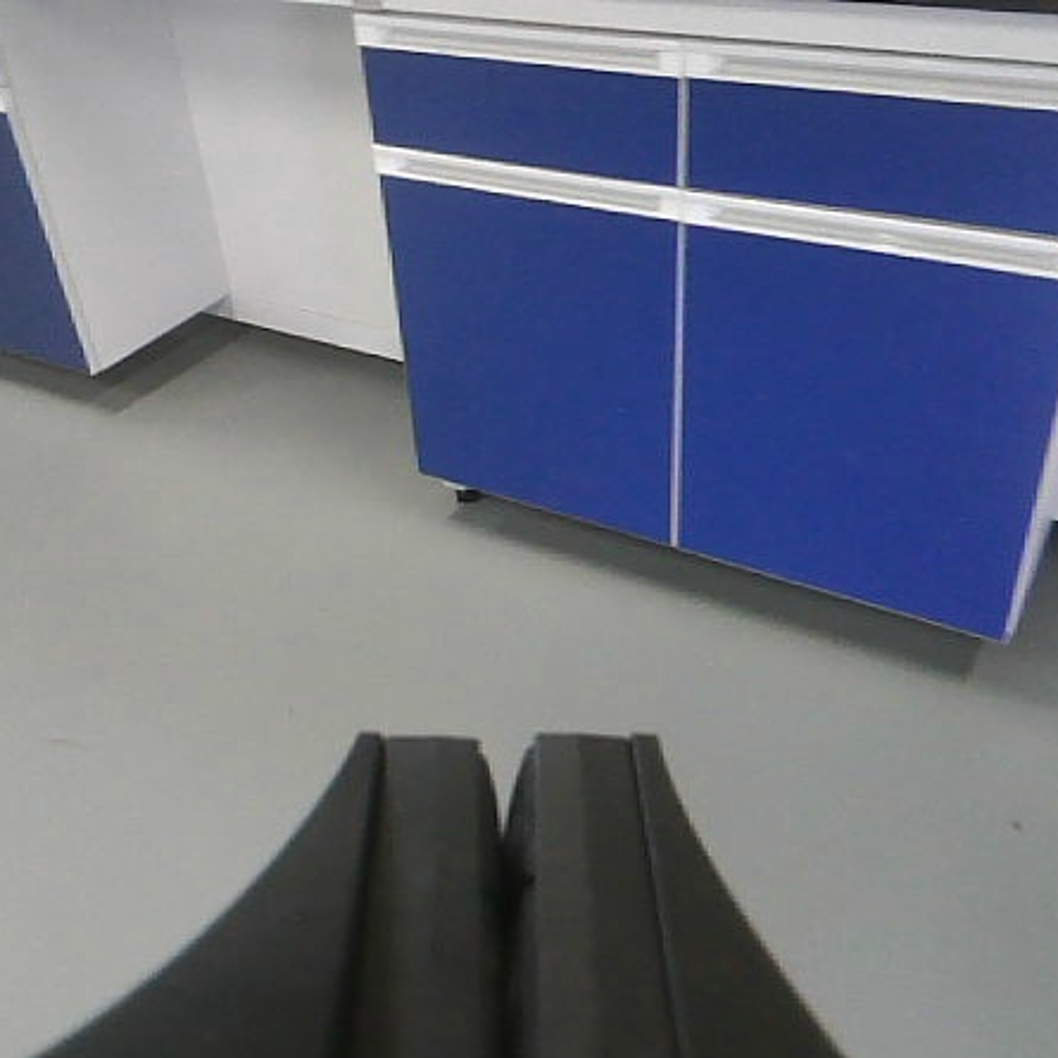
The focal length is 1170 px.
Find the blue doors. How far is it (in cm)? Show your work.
Location: (731, 357)
Edge pixels: (683, 402), (1042, 462)
Apparent size = √((1042 − 683)² + (462 − 402)²) = 364 px
Physical size ≈ 36.4 cm
Distance from the camera = focal length × physical size / apparent size = 1170 × 36.4 / 364 = 117.0 cm
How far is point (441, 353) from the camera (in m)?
1.435
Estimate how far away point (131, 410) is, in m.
1.987
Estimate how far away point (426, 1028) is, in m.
0.081
